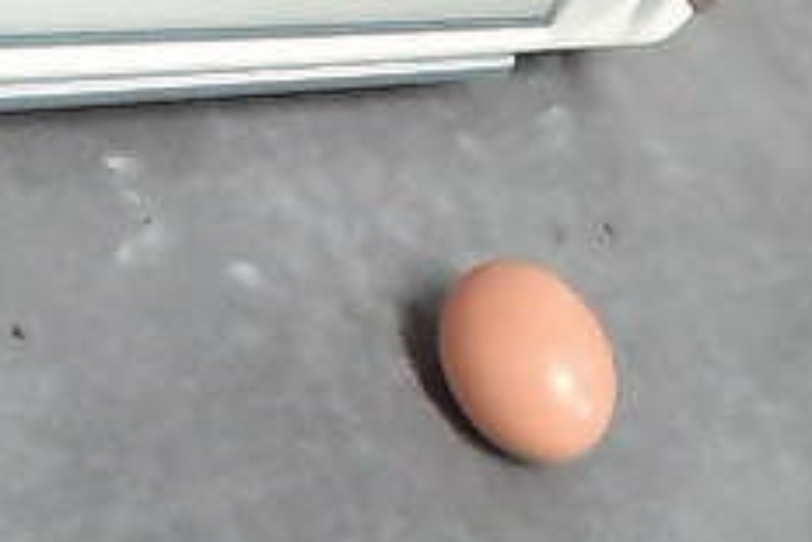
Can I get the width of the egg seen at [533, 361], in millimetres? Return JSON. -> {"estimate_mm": 48}
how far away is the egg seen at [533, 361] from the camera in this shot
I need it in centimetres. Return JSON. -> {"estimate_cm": 42.9}
